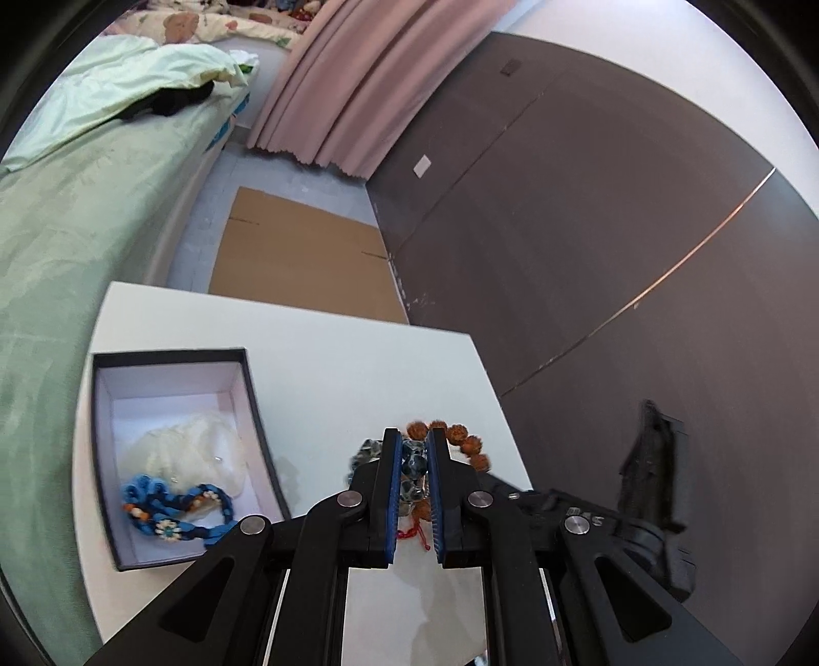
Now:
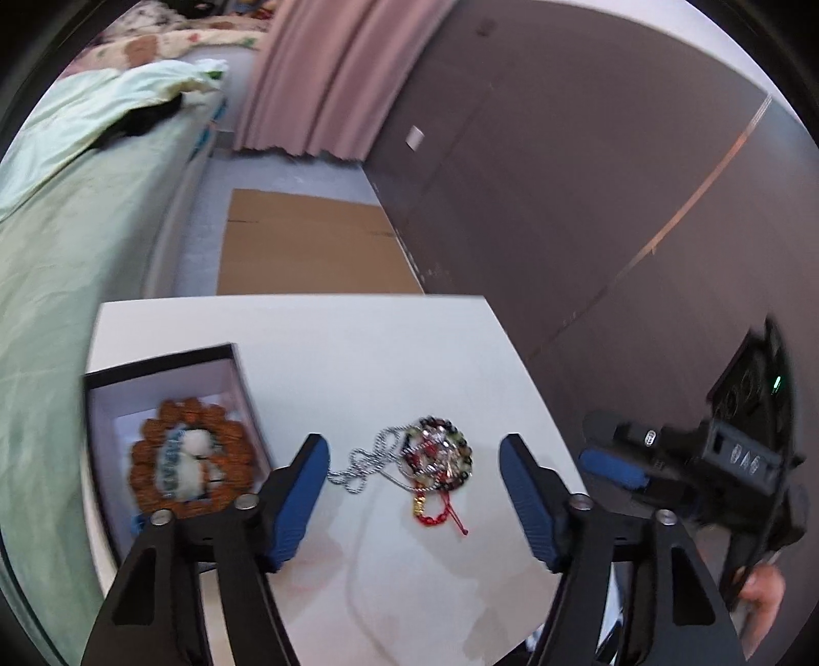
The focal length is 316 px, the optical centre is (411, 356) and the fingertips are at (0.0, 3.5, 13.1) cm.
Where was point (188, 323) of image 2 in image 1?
[195, 319]
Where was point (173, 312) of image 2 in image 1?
[182, 306]
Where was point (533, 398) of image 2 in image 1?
[504, 433]
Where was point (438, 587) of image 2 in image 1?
[389, 594]
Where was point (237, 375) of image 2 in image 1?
[245, 380]
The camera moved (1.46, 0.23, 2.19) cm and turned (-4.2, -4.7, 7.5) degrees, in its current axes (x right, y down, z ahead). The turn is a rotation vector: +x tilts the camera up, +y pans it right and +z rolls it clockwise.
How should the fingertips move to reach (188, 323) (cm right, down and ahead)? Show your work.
Same point in image 1: (195, 319)
Lens distortion: too large to triangulate
Depth ≈ 21.1 cm
Right of the camera ≈ -18.3 cm
Down from the camera ≈ -2.7 cm
Offset = (right, down, depth) - fingertips = (-18.3, -2.7, 21.1) - (0.0, 3.5, 13.1) = (-18.3, -6.2, 8.0) cm
Between the fingers? no
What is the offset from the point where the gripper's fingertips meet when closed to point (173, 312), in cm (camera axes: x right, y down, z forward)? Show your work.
Same point in image 1: (182, 306)
Lens distortion: too large to triangulate
Depth ≈ 20.7 cm
Right of the camera ≈ -19.9 cm
Down from the camera ≈ -3.7 cm
Offset = (right, down, depth) - fingertips = (-19.9, -3.7, 20.7) - (0.0, 3.5, 13.1) = (-19.9, -7.2, 7.6) cm
Between the fingers? no
